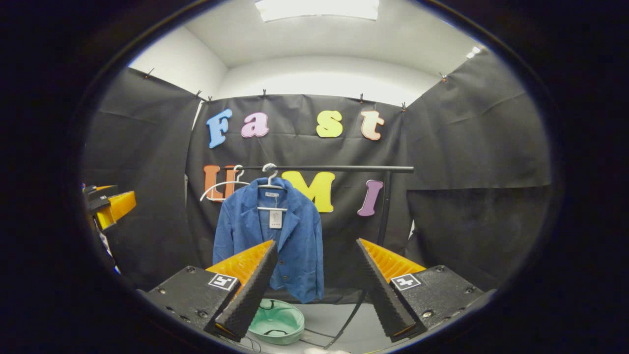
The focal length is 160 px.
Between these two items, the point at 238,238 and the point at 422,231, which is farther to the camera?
the point at 422,231

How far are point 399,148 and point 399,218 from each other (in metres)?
0.588

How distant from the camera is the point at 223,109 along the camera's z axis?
1071 millimetres

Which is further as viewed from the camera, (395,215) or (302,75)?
(302,75)

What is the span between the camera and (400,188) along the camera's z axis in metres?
0.993

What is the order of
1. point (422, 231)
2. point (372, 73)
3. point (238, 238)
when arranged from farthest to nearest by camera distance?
1. point (372, 73)
2. point (422, 231)
3. point (238, 238)

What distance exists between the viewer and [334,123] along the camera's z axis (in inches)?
43.62

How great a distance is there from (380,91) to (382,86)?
0.408 ft

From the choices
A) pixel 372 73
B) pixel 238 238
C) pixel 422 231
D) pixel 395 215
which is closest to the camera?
pixel 238 238

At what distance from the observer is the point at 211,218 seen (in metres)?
0.998

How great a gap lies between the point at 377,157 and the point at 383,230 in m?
0.830

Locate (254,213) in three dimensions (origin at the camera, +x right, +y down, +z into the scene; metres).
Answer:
(-0.240, 0.146, 0.569)

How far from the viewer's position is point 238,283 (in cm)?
6.7

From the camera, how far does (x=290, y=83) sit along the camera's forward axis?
1.360m

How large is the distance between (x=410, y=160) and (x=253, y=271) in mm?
1145

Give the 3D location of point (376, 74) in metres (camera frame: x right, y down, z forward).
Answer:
(0.698, -1.379, 1.297)

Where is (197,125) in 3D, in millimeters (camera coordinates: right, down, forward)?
(-1060, -561, 1014)

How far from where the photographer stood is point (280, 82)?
137.3 cm

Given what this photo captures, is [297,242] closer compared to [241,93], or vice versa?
[297,242]

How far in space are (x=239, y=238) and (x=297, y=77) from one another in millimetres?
1784

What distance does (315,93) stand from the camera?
125.8 cm

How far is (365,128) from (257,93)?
1.017 meters

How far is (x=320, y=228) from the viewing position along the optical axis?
617mm
